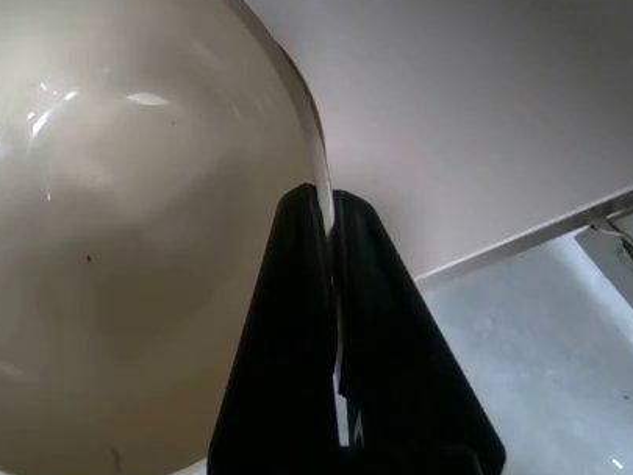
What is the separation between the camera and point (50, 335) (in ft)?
0.547

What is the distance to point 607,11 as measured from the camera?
0.163 m

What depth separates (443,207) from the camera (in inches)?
6.87

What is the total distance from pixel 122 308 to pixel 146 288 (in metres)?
0.010

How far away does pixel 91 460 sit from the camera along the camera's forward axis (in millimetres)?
143

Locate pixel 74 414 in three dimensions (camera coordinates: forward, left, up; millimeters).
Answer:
(153, 74, -54)

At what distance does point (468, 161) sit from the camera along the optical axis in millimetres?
173

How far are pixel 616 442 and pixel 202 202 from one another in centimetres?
51.7

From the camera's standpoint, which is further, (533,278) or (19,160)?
(533,278)

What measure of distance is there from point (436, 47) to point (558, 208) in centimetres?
6.8

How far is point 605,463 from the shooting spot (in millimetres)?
519

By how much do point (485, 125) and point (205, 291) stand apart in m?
0.109

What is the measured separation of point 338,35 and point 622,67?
93 millimetres

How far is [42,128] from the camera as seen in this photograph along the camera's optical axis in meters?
0.173

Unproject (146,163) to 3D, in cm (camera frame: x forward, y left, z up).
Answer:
(17.8, 6.0, 2.6)

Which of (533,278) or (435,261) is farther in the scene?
(533,278)

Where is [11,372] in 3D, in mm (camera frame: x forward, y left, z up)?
(156, 95, -42)

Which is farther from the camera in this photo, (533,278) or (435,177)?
(533,278)

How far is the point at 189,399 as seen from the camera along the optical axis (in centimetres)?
15.3

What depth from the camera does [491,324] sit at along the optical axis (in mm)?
555

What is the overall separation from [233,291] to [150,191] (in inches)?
1.85
